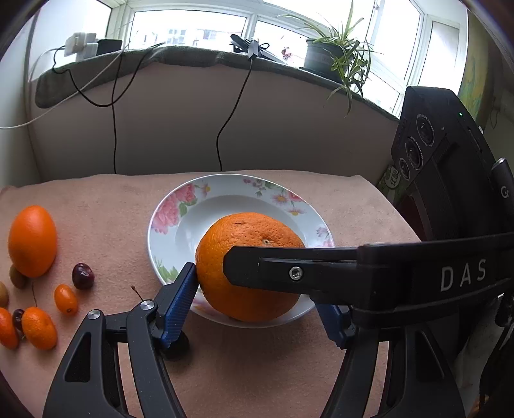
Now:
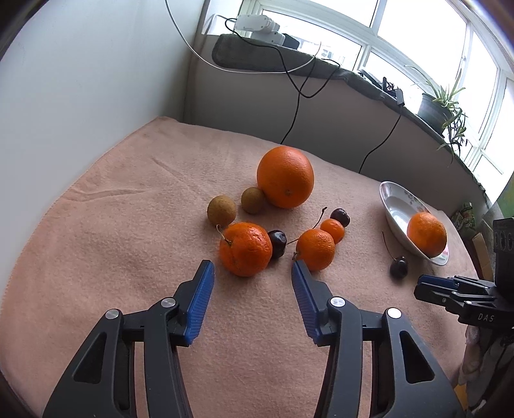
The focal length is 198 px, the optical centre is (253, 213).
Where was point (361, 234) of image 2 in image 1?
[118, 290]
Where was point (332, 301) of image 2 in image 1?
on the gripper
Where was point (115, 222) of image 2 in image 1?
out of view
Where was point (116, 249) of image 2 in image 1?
out of view
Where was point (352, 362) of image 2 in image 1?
on the gripper
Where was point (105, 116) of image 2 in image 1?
out of view
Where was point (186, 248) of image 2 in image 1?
out of view
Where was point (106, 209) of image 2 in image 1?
out of view
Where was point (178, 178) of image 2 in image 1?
out of view
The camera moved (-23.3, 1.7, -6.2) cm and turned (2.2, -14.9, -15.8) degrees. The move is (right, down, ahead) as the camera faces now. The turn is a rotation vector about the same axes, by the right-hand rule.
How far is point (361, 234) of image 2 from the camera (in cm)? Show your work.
Same point in image 1: (118, 290)
Lens distortion: too large to triangulate
Estimated depth ≈ 22.4 cm
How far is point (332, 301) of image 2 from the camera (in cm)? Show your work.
Same point in image 1: it moves with the camera, so can't triangulate
Estimated depth ≈ 7.3 cm
